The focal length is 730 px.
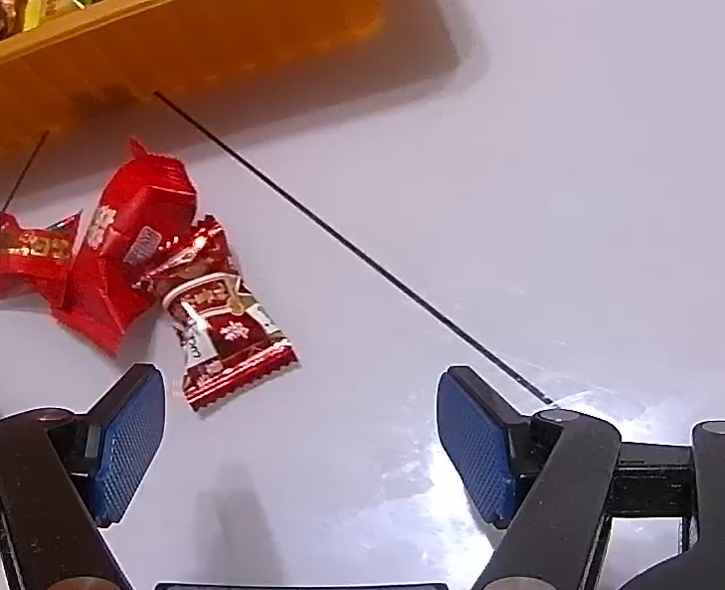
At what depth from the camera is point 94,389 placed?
0.234 metres

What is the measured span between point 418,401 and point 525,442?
0.108m

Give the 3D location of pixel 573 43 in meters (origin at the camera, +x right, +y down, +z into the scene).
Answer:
(0.079, -0.090, 0.254)

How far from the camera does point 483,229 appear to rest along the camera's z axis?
0.229 metres

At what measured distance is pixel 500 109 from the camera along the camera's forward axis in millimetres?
248

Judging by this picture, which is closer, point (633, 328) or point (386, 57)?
point (633, 328)

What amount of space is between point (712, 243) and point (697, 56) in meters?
0.078

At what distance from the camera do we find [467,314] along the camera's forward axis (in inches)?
8.53

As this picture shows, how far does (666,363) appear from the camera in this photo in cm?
19.5

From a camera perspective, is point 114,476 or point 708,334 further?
point 708,334

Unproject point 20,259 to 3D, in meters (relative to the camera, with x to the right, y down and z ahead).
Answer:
(-0.120, -0.010, 0.242)

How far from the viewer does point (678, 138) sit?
0.226m

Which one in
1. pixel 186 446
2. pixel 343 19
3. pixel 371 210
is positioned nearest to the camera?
pixel 186 446

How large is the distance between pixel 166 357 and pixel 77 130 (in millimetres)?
124

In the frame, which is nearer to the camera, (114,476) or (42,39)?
(114,476)

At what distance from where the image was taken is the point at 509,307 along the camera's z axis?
215 mm

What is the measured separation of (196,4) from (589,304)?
0.533 ft

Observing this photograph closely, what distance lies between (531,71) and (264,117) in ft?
0.331

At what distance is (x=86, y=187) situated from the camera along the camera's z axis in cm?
27.8

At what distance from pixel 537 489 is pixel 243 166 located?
20.5cm

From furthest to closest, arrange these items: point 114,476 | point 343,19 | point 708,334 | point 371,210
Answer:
point 343,19, point 371,210, point 708,334, point 114,476

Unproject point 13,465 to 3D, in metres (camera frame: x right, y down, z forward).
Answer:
(-0.041, 0.021, 0.080)

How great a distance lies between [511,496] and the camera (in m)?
0.099
